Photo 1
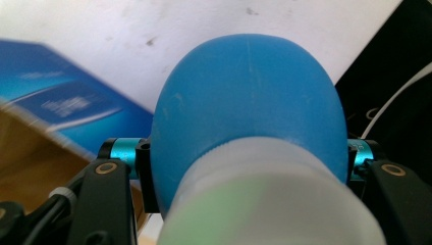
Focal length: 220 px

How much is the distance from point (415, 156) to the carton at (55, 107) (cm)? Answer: 51.2
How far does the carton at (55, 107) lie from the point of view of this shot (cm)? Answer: 21.0
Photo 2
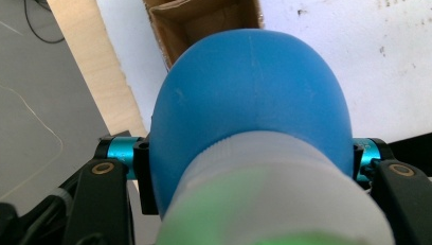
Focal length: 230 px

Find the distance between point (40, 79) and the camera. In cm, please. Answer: 109.2
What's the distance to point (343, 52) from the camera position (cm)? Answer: 36.1
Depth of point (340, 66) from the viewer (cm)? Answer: 36.7
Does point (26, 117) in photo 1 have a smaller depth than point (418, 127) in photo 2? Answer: Yes
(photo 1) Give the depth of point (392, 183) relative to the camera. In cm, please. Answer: 7.8
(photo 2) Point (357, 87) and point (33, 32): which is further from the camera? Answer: point (33, 32)
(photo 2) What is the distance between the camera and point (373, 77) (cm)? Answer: 36.9
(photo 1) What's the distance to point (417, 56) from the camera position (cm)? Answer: 38.4
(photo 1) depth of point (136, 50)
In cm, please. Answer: 31.7
